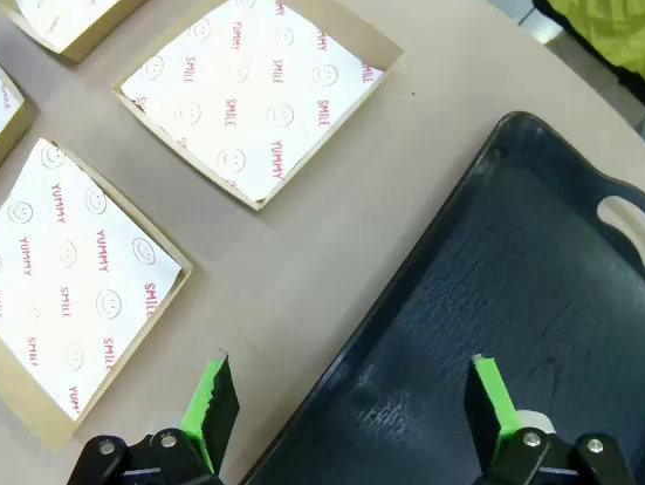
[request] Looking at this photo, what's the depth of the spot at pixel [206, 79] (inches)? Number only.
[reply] 10.8
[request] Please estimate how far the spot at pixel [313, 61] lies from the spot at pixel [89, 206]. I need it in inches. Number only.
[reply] 7.1
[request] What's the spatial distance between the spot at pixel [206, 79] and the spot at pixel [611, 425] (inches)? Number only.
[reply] 15.5
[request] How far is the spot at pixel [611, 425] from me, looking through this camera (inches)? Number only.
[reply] 9.7
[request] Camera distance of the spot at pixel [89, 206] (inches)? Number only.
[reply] 9.0
